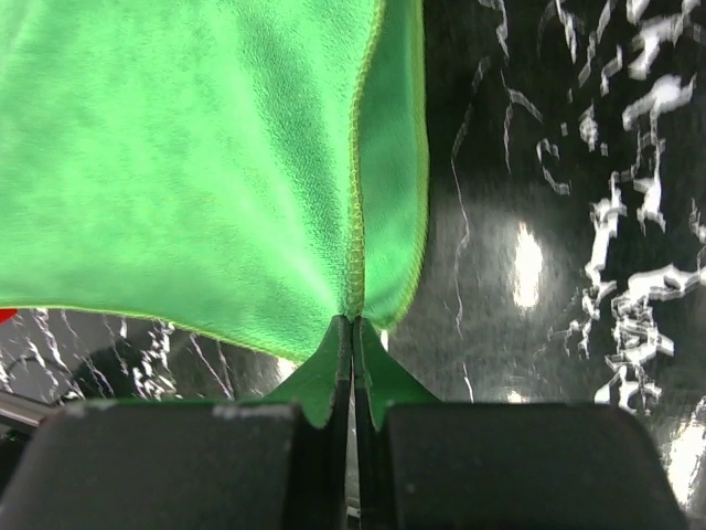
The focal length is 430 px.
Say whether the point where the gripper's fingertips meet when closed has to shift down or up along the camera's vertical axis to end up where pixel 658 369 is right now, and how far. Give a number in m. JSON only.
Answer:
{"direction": "down", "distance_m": 0.028}

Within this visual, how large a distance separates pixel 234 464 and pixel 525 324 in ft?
0.689

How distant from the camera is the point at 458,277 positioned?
0.221 meters

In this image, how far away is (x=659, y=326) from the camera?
0.194m

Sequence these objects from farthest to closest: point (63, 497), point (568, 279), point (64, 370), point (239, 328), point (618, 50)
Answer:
point (64, 370)
point (239, 328)
point (568, 279)
point (618, 50)
point (63, 497)

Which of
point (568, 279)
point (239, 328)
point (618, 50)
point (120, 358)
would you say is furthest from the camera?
point (120, 358)

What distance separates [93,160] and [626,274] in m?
0.286

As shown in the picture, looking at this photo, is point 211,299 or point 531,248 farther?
point 211,299

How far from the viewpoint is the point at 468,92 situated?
0.183 meters

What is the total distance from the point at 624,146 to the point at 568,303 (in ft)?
0.243

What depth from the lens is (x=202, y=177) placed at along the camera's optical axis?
0.228 meters

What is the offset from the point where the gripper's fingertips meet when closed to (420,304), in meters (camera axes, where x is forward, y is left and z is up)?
(0.087, -0.036, 0.001)

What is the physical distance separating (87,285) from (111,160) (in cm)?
8.6

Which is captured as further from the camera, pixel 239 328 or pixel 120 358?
pixel 120 358

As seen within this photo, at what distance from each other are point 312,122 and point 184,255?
11.5cm

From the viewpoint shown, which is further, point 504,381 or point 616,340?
point 504,381

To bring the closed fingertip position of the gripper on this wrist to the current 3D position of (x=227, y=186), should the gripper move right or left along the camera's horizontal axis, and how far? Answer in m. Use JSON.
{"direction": "left", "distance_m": 0.064}

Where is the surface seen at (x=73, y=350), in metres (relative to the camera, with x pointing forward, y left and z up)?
(0.400, 0.266, -0.076)

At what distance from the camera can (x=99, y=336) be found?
1.220 ft

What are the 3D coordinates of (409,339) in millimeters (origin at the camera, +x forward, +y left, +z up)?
(250, -30, -40)

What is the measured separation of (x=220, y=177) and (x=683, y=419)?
26.0cm

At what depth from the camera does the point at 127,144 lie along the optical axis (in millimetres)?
241

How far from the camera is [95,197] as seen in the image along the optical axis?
255 mm

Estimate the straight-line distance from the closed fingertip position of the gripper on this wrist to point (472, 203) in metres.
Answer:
0.092

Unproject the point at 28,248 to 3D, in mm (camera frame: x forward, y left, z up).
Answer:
(276, 213, 13)

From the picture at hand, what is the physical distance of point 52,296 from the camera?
0.282 m

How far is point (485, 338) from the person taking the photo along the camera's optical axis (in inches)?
9.09
